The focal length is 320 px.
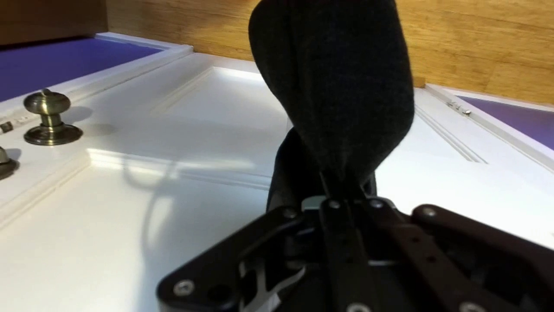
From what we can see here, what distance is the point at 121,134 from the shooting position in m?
0.505

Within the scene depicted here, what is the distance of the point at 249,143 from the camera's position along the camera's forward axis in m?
0.557

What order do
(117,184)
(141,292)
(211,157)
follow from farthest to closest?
1. (211,157)
2. (117,184)
3. (141,292)

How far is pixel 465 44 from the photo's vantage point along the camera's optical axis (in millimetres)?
1234

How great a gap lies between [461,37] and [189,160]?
3.995 feet

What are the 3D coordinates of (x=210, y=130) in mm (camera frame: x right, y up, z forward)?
(-126, 50, 584)

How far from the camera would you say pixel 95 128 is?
1.666 feet

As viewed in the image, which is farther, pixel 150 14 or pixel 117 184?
pixel 150 14

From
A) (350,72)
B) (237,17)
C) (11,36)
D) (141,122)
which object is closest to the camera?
(350,72)

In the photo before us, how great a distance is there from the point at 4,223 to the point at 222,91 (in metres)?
0.638

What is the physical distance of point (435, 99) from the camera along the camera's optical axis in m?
1.107

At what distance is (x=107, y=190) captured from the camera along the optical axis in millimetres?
389

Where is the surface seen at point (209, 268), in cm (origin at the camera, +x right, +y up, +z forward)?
(-2.0, -3.2, 9.2)

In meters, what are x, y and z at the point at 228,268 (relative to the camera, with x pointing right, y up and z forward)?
(-0.015, -0.032, 0.092)

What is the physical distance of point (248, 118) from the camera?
0.710 meters

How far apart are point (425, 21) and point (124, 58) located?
42.54 inches

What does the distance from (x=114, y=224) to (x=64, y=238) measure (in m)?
0.045

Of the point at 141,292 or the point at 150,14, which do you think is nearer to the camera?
the point at 141,292

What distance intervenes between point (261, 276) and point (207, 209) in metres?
0.294

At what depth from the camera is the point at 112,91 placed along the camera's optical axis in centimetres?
69.3

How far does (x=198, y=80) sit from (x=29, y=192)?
0.653m

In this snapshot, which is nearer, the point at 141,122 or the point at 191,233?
the point at 191,233

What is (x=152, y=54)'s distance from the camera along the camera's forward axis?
1.019 metres
